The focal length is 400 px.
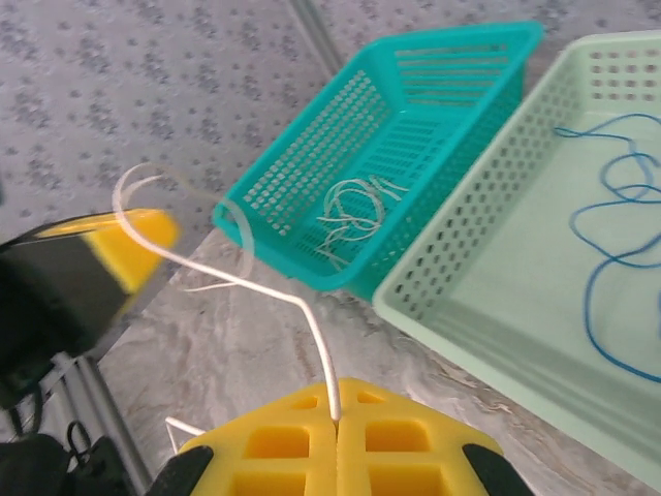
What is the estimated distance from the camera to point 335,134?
22.47 inches

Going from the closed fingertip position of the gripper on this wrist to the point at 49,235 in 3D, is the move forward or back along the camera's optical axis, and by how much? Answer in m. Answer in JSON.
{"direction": "forward", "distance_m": 0.098}

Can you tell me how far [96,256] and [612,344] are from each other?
339 mm

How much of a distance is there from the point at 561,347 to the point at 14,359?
34.8 centimetres

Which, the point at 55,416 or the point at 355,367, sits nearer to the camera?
the point at 355,367

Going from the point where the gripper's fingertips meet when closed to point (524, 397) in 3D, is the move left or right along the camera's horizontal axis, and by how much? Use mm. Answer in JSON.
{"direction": "right", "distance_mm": 109}

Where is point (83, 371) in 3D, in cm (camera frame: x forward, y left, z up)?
(63.8, 39.7, -19.6)

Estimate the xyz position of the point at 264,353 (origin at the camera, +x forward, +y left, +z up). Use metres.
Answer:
(0.464, 0.077, -0.121)

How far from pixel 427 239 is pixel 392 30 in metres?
0.51

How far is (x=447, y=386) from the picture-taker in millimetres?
337

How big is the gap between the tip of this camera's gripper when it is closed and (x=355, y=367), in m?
0.31

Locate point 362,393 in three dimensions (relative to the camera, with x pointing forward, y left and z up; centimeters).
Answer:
(8.4, -0.6, -3.0)

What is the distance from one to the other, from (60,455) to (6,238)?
348mm

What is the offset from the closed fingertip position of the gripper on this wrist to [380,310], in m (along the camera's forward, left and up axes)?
(0.222, -0.037, -0.013)

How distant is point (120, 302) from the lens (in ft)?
0.64

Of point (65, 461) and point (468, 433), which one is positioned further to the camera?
point (65, 461)

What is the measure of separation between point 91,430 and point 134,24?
587mm

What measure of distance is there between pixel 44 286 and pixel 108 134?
0.51 m

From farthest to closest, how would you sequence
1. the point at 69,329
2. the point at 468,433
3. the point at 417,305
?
the point at 417,305
the point at 69,329
the point at 468,433

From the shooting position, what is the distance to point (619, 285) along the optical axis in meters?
0.31

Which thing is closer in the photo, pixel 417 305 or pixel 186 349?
pixel 417 305

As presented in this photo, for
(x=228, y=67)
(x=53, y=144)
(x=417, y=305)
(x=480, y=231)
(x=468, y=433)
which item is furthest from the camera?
(x=228, y=67)

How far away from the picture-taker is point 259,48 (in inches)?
29.06

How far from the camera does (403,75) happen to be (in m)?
0.57

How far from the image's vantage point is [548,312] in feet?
1.08

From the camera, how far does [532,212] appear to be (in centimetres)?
39.2

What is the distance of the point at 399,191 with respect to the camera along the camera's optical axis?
1.660 ft
